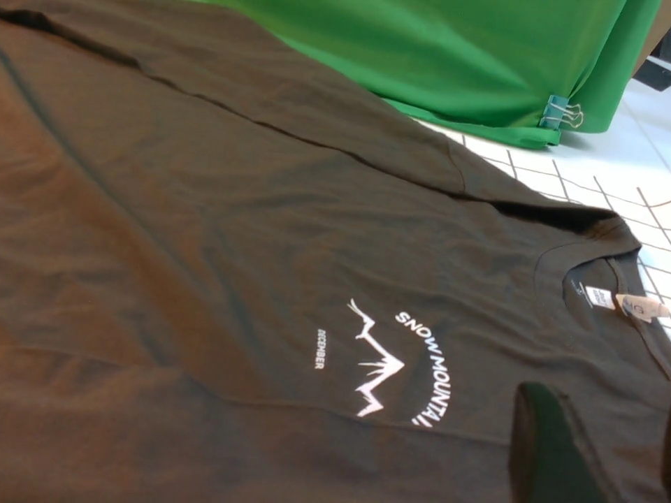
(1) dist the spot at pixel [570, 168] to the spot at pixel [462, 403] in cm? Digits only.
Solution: 39.5
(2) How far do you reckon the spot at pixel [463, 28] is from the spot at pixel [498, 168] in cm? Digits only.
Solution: 14.2
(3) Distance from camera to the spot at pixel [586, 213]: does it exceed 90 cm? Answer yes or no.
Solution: No
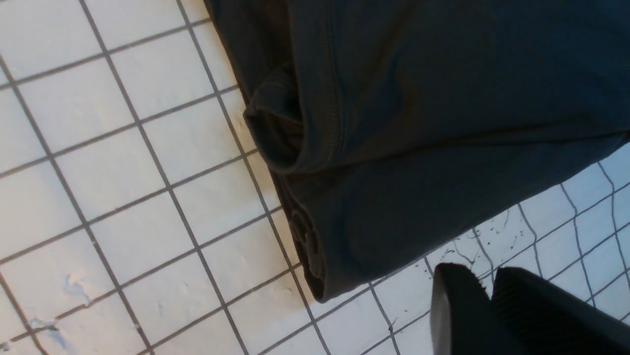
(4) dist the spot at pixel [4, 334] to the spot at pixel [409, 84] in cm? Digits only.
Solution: 25.9
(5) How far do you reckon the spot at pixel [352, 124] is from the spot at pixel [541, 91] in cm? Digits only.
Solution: 14.6
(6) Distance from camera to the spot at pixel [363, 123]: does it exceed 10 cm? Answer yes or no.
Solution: Yes
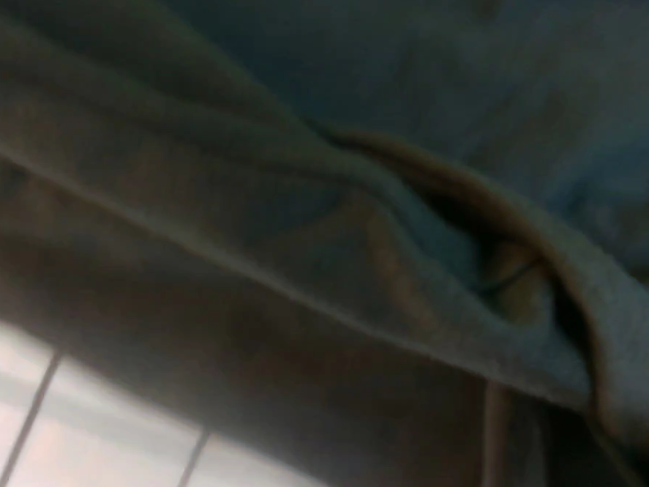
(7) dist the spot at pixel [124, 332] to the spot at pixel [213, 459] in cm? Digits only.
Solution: 4.9
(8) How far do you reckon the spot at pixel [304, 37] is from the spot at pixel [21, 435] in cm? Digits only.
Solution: 14.0
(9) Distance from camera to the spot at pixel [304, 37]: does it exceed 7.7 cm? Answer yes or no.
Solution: Yes
